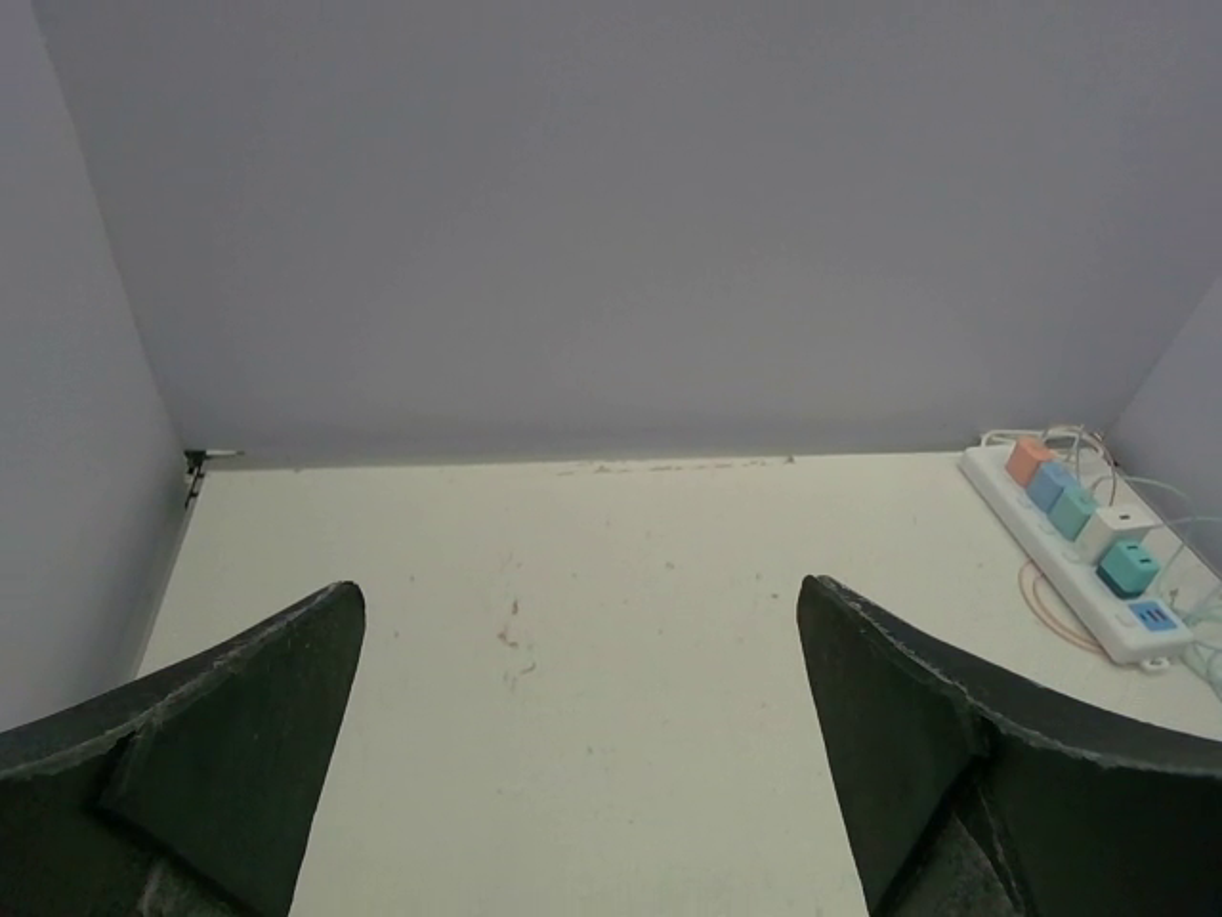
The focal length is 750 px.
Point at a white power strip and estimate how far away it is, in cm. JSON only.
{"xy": [1142, 631], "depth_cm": 71.4}
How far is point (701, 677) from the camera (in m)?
0.658
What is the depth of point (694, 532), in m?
0.792
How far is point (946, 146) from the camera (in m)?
0.715
